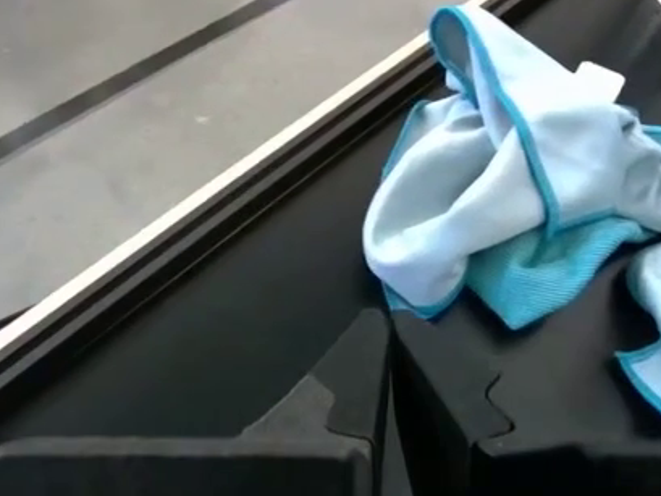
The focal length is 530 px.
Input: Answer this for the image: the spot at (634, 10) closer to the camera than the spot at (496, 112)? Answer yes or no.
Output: no
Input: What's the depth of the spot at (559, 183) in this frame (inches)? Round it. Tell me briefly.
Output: The spot at (559, 183) appears at a camera distance of 11 inches.
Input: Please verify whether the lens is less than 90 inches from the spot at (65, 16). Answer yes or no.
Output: yes
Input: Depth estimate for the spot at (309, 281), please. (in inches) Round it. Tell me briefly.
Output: The spot at (309, 281) is at a depth of 13 inches.
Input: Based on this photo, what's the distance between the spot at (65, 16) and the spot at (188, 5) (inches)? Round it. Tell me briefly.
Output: The estimated distance from the spot at (188, 5) to the spot at (65, 16) is 16 inches.
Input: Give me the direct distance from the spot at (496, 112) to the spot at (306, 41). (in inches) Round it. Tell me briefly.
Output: Measured in 3D, the distance from the spot at (496, 112) to the spot at (306, 41) is 58 inches.
